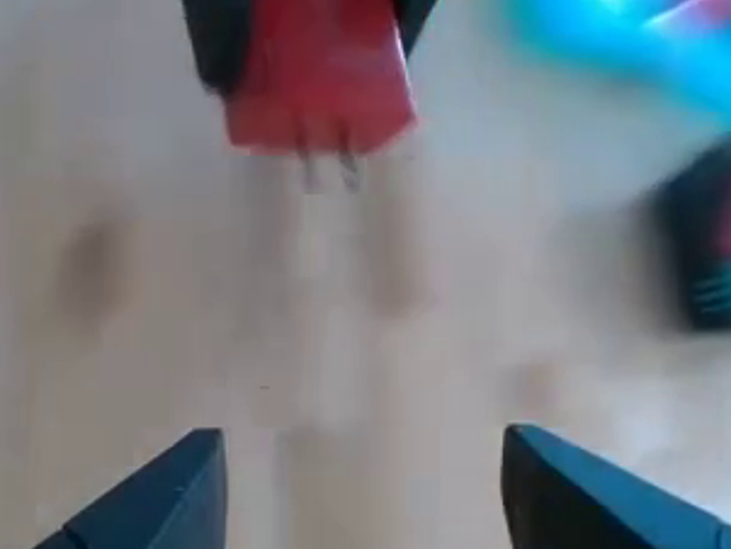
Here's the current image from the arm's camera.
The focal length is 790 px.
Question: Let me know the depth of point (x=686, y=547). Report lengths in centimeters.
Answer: It's 7.2 cm away.

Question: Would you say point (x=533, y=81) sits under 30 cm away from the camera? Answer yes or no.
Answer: No.

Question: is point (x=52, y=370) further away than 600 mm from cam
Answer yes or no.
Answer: No.

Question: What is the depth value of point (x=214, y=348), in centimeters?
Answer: Roughly 29.5 cm from the viewpoint.

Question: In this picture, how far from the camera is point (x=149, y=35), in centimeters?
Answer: Its depth is about 32.0 cm.

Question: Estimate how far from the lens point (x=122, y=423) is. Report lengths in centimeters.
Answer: Maybe 26.6 cm.

